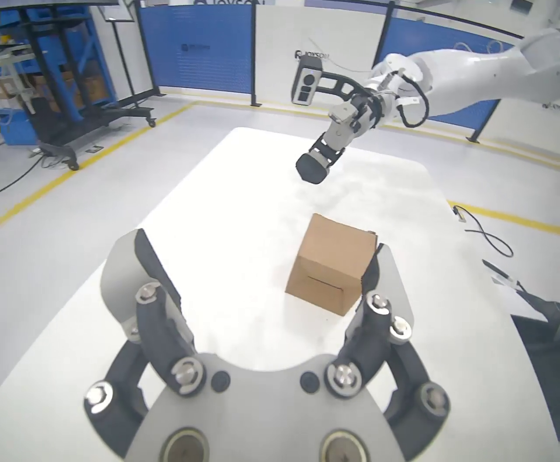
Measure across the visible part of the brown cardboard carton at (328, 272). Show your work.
Actual size ≈ 10.7 cm
Edges: (317, 305), (346, 225)
Size in the image = √((346 - 317)² + (305 - 225)²) = 85 px
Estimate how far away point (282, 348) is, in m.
0.227
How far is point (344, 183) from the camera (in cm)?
48.6
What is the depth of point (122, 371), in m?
0.070
